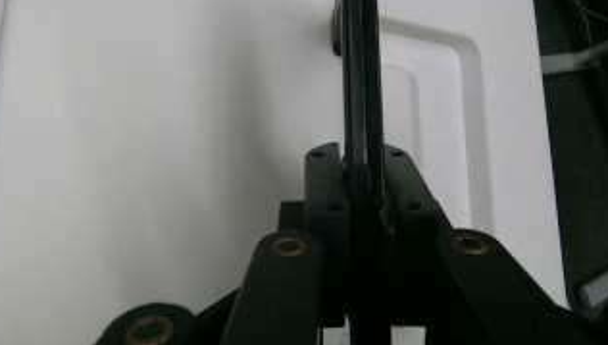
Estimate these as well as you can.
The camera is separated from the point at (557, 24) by 1.44 m.
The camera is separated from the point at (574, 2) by 1.49 m.
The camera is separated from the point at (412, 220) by 0.08 m.
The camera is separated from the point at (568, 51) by 1.44 m.
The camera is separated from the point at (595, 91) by 1.51 m.
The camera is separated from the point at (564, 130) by 1.41 m.
